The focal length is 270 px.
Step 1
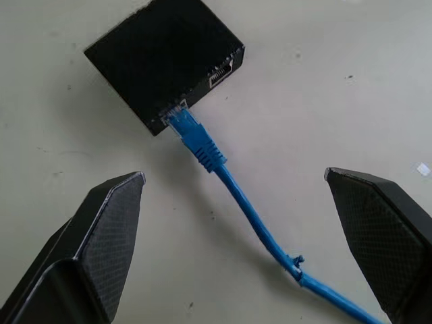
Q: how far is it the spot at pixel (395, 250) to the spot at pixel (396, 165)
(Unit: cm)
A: 8.6
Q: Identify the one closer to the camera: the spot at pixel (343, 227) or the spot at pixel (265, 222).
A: spot at pixel (343, 227)
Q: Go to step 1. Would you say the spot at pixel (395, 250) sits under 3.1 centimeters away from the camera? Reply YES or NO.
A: NO
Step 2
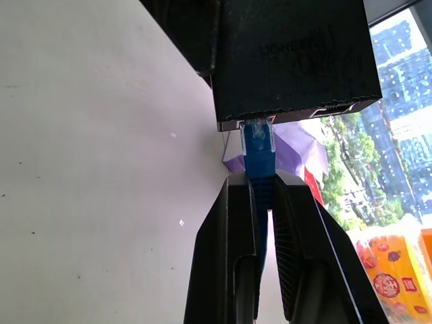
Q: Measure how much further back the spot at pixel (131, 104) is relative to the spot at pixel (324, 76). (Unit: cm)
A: 18.6
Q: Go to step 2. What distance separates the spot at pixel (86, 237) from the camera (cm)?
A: 18.5
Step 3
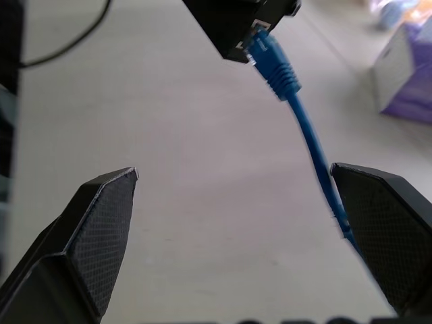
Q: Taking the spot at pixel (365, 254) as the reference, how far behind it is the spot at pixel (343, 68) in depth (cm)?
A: 29.2
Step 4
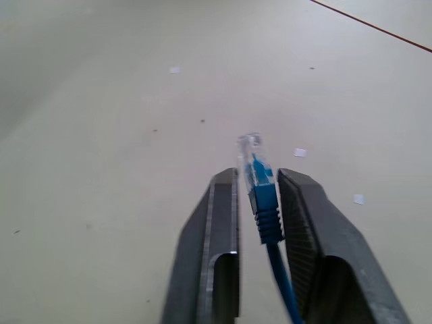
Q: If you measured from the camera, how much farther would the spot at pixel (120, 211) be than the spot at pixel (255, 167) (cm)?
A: 3.9
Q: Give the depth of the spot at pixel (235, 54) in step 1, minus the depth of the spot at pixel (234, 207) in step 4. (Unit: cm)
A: 5.3
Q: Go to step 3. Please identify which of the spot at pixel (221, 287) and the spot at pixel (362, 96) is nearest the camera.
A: spot at pixel (221, 287)
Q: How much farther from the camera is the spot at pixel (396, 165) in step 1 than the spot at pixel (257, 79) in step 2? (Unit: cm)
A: 5.6
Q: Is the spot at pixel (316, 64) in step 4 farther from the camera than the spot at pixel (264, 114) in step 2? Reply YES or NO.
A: YES
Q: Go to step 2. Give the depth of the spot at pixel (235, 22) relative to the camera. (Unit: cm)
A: 7.8
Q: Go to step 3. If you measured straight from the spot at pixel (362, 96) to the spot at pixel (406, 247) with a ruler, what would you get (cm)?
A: 33.1
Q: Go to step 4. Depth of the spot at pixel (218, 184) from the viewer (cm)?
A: 8.1
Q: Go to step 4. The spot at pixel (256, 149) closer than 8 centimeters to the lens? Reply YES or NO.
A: NO
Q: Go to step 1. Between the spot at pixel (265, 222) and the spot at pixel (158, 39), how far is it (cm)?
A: 10.0
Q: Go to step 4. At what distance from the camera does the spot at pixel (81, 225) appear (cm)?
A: 13.7
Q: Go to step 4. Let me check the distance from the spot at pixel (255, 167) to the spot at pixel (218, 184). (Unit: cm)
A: 2.4
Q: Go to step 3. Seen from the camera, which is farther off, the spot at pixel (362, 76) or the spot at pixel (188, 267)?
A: spot at pixel (362, 76)
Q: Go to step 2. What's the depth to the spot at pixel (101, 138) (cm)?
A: 21.9
